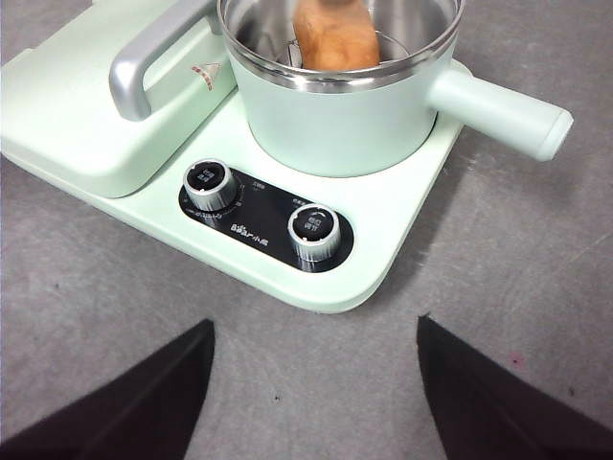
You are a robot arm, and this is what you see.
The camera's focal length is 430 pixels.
how far is the orange-brown potato away from the gripper tips
about 223 mm
Would the handle located at (527, 124) remain out ahead of the end effector after it moves 280 mm forward? Write 1 for yes and 0 for no.
0
Check the wrist cam and decide if the hand goes up or down to aim at the lid located at (64, 128).
up
The lid located at (64, 128), left of the hand or right of it?
left
